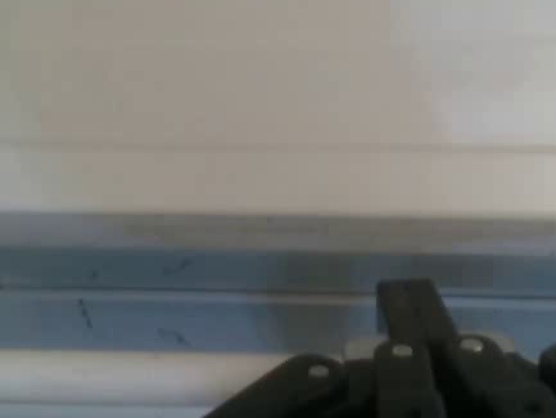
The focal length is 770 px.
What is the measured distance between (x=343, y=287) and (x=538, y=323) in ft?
0.43

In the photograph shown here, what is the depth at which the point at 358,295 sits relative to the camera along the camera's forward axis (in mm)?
521

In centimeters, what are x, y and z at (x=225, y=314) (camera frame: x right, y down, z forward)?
(-3.5, 7.1, 52.1)

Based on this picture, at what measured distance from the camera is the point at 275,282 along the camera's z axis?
503 millimetres

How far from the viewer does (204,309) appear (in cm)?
52.2

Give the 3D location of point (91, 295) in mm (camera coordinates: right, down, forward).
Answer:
(-125, 58, 524)

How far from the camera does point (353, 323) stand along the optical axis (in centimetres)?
51.9

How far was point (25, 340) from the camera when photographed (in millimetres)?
520

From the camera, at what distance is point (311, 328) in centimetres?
51.9

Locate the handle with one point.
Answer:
(49,374)

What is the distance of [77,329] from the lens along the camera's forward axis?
52.0 centimetres

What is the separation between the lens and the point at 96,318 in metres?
0.52
